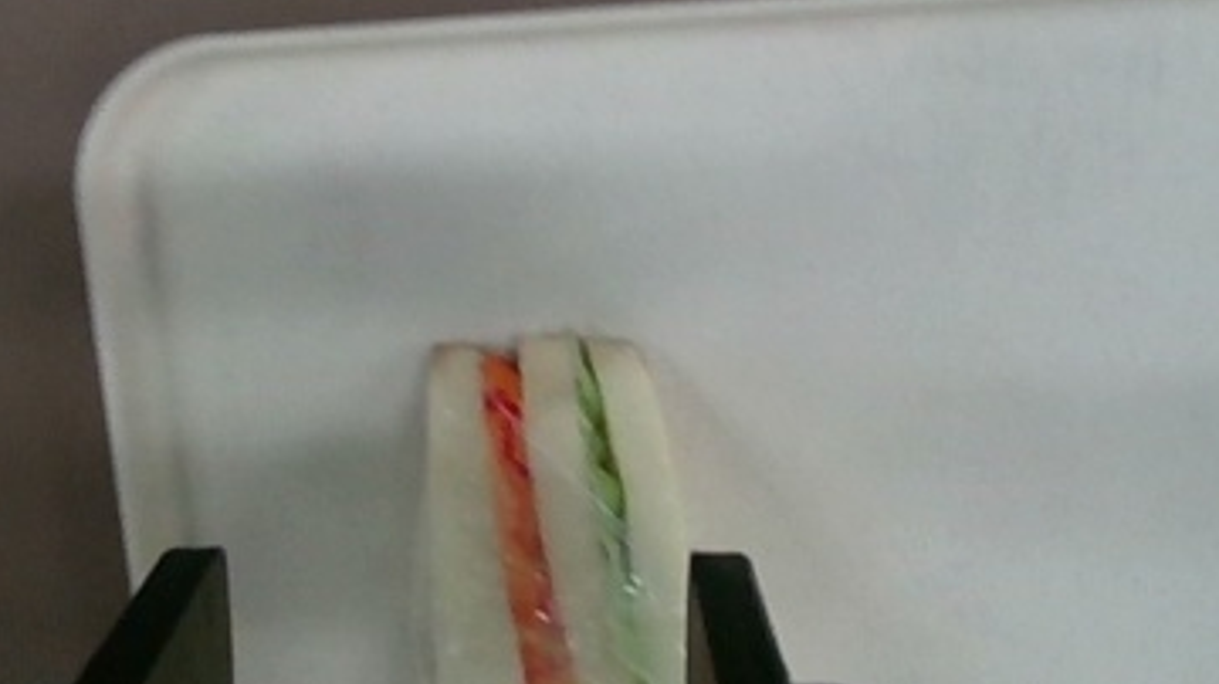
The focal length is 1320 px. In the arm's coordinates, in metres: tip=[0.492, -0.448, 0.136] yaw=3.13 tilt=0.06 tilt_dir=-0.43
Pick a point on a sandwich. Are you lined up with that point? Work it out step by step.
Sandwich: at (553, 645)
Spot straight below the gripper: (535, 335)
Gap right in the image: about 0.007 m
Gap up in the image: about -0.046 m
Image right, in the arm's axes = (cos(yaw), sin(yaw)) = (cos(3.13), sin(3.13)) = (-1.000, 0.012)
Image up, in the arm's axes = (-sin(yaw), cos(yaw)) = (-0.012, -1.000)
Move = gap right * image right + gap up * image up = 0.007 * (-1.000, 0.012) + (-0.046) * (-0.012, -1.000) = (-0.006, 0.046) m
Goal = tip + move = (0.492, -0.448) + (-0.006, 0.046) = (0.486, -0.402) m
Distance to move = sqrt((-0.006)^2 + 0.046^2) = 0.046 m
Lined up (within 0.02 m)? 0.046 >= 0.02, so no
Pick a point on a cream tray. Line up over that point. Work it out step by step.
Cream tray: at (1092, 299)
Spot straight below the gripper: (535, 335)
Gap right in the image: about 0.123 m
Gap up in the image: about 0.007 m
Image right, in the arm's axes = (cos(yaw), sin(yaw)) = (cos(3.13), sin(3.13)) = (-1.000, 0.012)
Image up, in the arm's axes = (-sin(yaw), cos(yaw)) = (-0.012, -1.000)
Move = gap right * image right + gap up * image up = 0.123 * (-1.000, 0.012) + 0.007 * (-0.012, -1.000) = (-0.123, -0.006) m
Goal = tip + move = (0.492, -0.448) + (-0.123, -0.006) = (0.369, -0.454) m
Distance to move = sqrt((-0.123)^2 + (-0.006)^2) = 0.123 m
Lined up already (within 0.02 m)? 0.123 >= 0.02, so no
